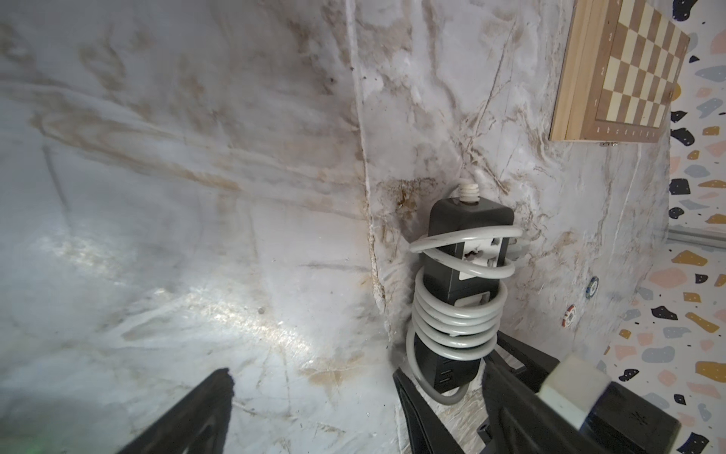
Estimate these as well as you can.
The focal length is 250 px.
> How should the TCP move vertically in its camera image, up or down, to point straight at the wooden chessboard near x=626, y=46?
Up
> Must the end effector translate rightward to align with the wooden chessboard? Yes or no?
Yes
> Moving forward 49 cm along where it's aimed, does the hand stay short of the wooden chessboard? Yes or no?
No
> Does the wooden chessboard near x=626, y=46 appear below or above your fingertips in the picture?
Above
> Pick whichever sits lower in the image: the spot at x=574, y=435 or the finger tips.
The spot at x=574, y=435
